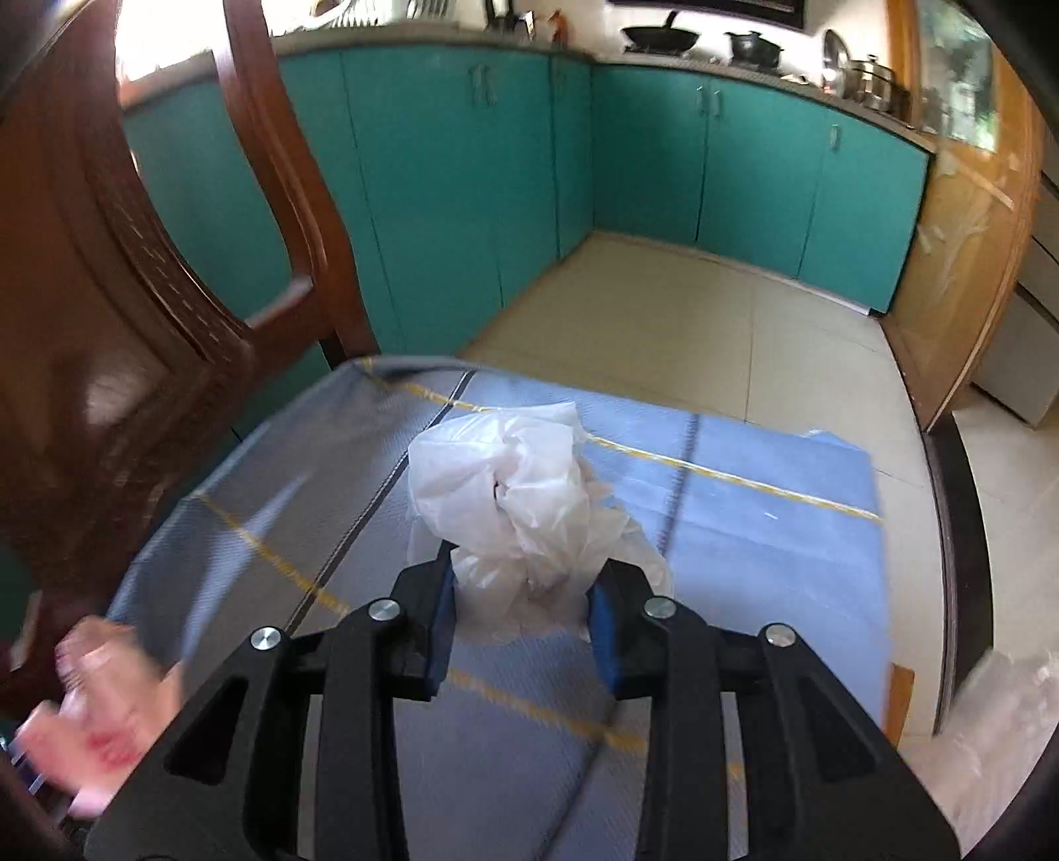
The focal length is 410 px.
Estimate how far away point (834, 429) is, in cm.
80.1
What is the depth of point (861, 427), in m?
0.797
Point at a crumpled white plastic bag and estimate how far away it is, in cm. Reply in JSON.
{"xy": [517, 491], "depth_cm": 9.6}
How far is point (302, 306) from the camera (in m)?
0.239
